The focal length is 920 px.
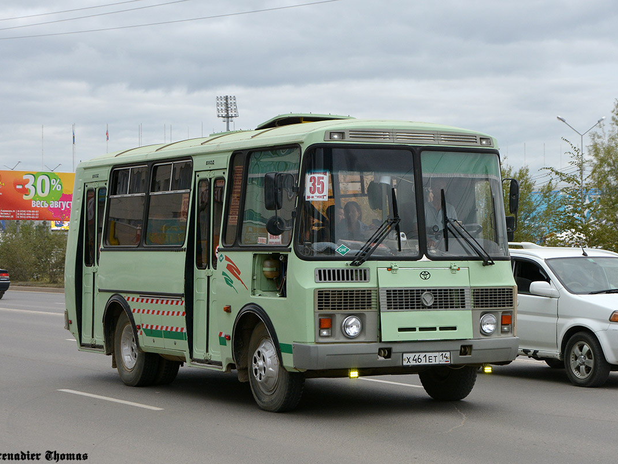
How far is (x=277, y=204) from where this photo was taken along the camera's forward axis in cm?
874

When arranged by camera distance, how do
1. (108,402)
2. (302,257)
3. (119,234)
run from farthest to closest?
(119,234) > (108,402) > (302,257)

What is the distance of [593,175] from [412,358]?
1696 centimetres

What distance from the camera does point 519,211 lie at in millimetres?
30102

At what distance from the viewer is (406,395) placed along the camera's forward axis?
10653mm

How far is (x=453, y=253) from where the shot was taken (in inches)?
360

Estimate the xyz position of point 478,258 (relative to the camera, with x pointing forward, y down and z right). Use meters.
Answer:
(9.19, 0.27, 1.69)

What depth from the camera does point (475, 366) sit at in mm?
9444

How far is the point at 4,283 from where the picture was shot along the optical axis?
34.7 metres

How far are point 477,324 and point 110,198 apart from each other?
568 centimetres

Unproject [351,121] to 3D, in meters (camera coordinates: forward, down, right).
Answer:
(9.28, -1.11, 0.43)

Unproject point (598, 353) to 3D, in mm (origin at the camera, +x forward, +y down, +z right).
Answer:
(11292, 1494, 3559)

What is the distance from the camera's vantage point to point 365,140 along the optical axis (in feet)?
29.5

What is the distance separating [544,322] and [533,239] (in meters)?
15.8

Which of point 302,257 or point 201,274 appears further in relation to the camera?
point 201,274

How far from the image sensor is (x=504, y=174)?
107 feet

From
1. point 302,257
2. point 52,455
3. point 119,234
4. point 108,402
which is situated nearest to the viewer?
point 52,455

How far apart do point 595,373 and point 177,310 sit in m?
5.15

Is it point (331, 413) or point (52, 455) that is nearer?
point (52, 455)

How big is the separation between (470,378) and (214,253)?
3.12 metres

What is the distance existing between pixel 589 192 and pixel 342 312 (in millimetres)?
16536

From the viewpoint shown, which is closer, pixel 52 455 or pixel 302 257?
pixel 52 455

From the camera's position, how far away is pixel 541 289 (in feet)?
39.7
